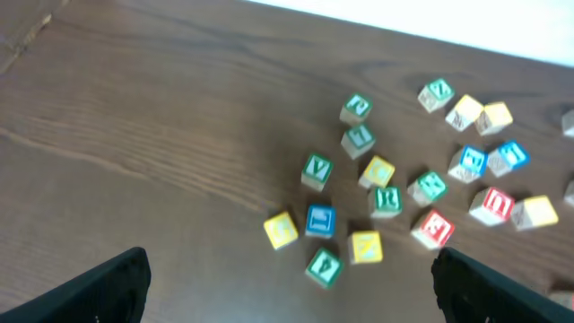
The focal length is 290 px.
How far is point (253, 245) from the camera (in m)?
0.348
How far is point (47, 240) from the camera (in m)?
0.348
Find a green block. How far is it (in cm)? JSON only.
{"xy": [433, 187], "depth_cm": 34.7}
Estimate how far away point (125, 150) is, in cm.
39.6
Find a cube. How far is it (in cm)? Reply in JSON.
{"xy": [493, 203], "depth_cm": 34.0}
